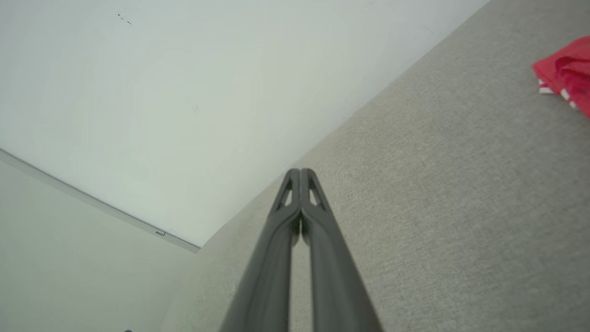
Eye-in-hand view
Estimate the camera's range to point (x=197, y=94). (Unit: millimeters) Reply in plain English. The range from the camera to point (x=197, y=94) is 652mm.
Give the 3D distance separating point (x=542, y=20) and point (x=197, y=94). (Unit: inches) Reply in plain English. Point (x=542, y=20) and point (x=197, y=94) sit about 27.0in from each other.
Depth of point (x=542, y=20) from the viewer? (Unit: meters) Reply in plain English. The range from the camera to point (x=542, y=20) is 0.223m.
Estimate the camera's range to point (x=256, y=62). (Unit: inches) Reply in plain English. The distance between the lens and point (x=256, y=62) is 23.0in.
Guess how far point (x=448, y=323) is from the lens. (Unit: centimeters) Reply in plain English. The estimated depth of point (x=448, y=323) from the camera is 15.1cm.
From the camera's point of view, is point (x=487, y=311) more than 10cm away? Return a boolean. True
